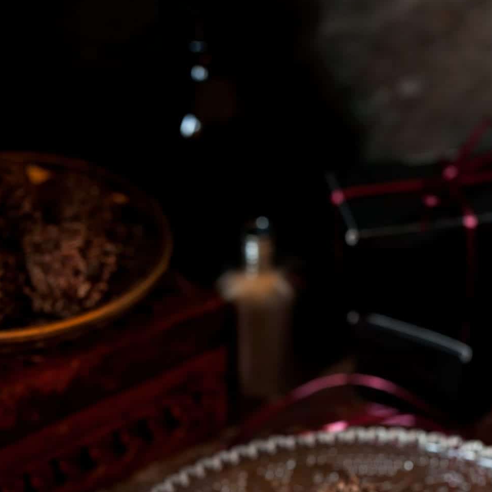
distance the small glass bottle seen at [261, 315] to point [464, 484] (meters) ... 0.131
estimated depth of the small glass bottle seen at [261, 315] (meters) ... 0.752
point [45, 275] depth from viewpoint (meters) ... 0.650
point [410, 122] depth (from camera) (meters) ... 0.806
real distance point [410, 122] to point [45, 275] (meters) ... 0.235
point [464, 484] range from camera (meters) ... 0.677
viewer distance to point [255, 414] (meters) ... 0.753
